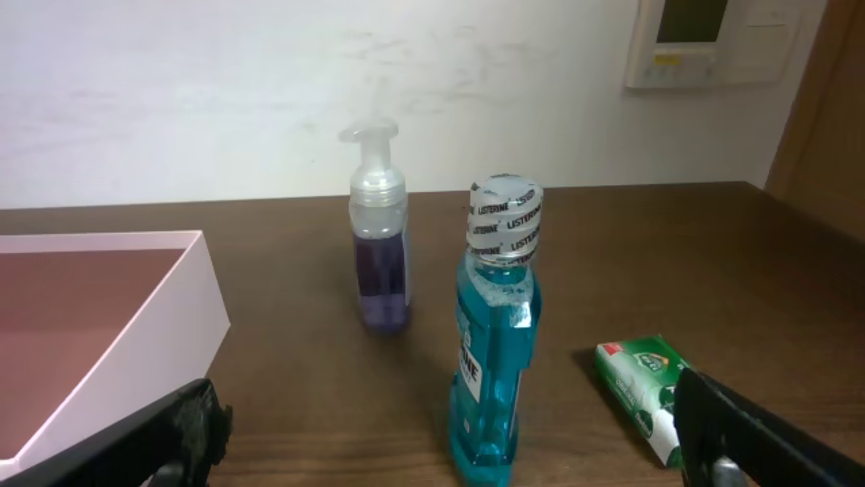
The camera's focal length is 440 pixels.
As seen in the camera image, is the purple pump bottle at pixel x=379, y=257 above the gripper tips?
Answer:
Yes.
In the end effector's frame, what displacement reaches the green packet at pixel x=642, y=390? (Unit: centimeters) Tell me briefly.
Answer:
It's 14 cm right, 13 cm down and 14 cm forward.
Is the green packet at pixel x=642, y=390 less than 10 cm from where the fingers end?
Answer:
no
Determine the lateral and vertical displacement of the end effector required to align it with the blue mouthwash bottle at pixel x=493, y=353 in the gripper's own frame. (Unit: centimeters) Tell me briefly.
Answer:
Move the gripper 3 cm right and 6 cm down.
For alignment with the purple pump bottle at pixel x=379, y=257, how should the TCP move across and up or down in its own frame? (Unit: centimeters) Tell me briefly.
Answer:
Go 4 cm left and 8 cm down.
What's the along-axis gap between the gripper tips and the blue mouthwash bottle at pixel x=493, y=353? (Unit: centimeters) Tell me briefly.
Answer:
9 cm.
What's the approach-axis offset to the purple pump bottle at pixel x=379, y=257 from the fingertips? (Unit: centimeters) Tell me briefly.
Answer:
23 cm.
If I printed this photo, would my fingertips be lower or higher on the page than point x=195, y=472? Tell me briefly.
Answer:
In the photo, the fingertips appear higher than point x=195, y=472.
